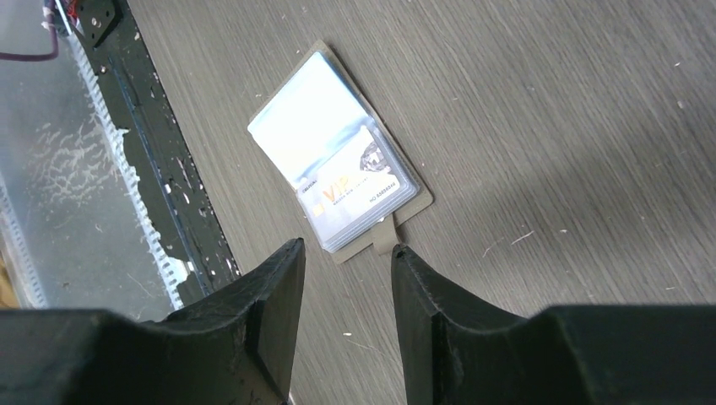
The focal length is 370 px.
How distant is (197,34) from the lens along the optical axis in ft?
1.217

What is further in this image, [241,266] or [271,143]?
[241,266]

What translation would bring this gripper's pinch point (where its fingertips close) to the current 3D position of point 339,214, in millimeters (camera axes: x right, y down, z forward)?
(-9, -12, 145)

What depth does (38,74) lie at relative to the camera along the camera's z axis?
1.762 feet

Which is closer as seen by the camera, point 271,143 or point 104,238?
point 271,143

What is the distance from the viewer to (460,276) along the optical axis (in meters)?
0.269

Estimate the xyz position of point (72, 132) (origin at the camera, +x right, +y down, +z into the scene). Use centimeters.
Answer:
(-39.7, -10.6, 50.9)

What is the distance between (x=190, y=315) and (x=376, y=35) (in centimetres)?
25.8

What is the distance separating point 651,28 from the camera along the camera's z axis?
0.654 ft

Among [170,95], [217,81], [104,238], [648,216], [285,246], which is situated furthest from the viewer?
[104,238]

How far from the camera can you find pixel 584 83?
8.55 inches

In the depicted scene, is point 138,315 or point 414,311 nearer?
point 414,311

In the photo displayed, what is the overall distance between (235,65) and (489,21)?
0.766 feet

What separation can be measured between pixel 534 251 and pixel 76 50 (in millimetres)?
591

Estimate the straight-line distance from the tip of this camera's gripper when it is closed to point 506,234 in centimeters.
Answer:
14.7

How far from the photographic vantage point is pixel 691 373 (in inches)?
1.23

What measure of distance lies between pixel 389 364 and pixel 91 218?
1.520ft

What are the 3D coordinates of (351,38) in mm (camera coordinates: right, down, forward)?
(-2, -134, 288)

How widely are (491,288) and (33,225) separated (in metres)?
0.726

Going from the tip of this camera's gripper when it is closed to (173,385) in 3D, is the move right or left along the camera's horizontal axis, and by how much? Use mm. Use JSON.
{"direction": "left", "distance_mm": 21}

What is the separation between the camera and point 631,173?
0.212 m

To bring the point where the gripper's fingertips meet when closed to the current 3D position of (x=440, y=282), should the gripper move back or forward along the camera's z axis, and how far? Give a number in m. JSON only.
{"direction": "back", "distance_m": 0.049}

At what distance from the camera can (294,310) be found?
12.1 cm

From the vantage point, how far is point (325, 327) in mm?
336

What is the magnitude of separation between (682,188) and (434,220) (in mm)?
144

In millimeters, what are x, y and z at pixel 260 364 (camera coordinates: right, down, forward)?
(-20, 34, 78)

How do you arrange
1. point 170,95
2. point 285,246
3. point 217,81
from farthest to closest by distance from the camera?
point 170,95
point 217,81
point 285,246
